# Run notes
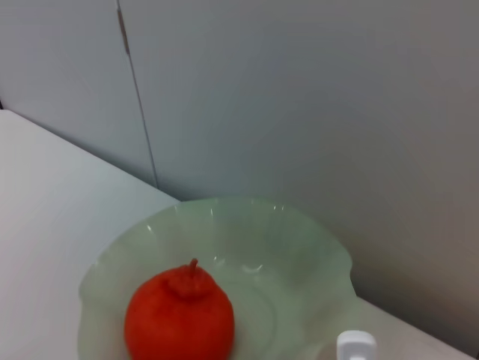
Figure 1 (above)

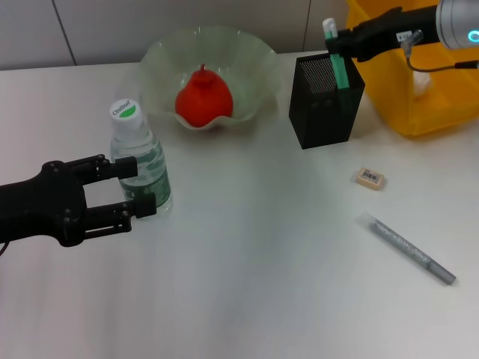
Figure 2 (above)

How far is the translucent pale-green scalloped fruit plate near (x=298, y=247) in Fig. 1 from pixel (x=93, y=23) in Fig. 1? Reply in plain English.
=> Approximately 33.1 centimetres.
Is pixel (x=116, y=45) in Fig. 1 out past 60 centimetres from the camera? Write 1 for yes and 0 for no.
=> 0
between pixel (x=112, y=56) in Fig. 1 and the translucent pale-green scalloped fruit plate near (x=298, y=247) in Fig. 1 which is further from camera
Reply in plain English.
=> pixel (x=112, y=56) in Fig. 1
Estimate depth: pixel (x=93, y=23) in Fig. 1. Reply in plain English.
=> The camera is 50.3 centimetres from pixel (x=93, y=23) in Fig. 1.
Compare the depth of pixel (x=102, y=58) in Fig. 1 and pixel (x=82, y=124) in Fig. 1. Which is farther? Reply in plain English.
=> Pixel (x=82, y=124) in Fig. 1 is the more distant one.
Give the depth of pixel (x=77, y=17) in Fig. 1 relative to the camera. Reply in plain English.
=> The depth is 51.8 centimetres.
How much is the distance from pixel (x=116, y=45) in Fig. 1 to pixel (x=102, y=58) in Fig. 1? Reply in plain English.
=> Estimated: 3.7 centimetres.
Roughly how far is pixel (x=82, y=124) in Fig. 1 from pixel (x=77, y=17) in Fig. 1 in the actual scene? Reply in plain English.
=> ~16.9 centimetres
